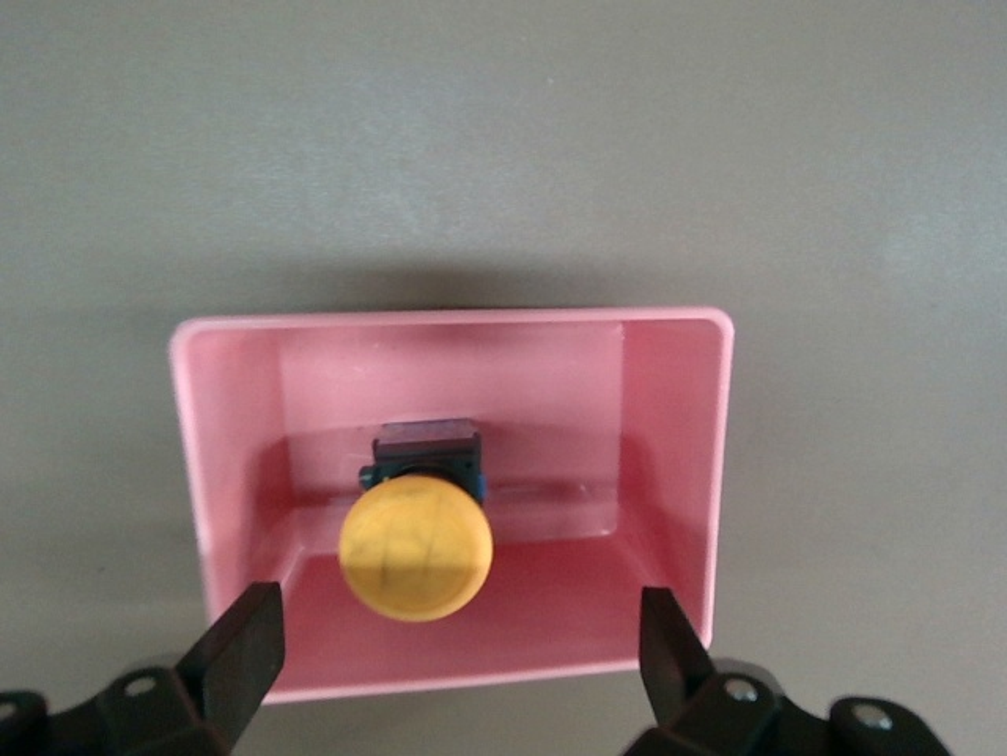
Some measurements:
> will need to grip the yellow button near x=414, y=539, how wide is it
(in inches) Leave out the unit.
1.5
